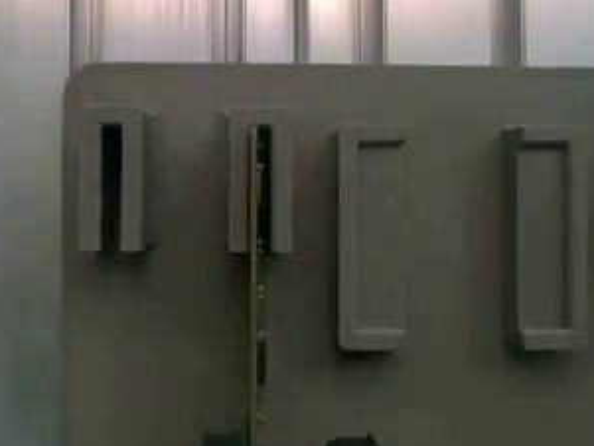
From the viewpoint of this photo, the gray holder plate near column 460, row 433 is 21.9cm away.
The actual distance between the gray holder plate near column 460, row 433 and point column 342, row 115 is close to 9.1cm.
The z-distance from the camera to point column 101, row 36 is 21.3cm.
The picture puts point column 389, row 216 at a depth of 20.6cm.
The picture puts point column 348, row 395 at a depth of 21.5cm.
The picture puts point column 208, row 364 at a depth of 21.0cm.
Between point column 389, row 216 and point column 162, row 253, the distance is 6.1cm.
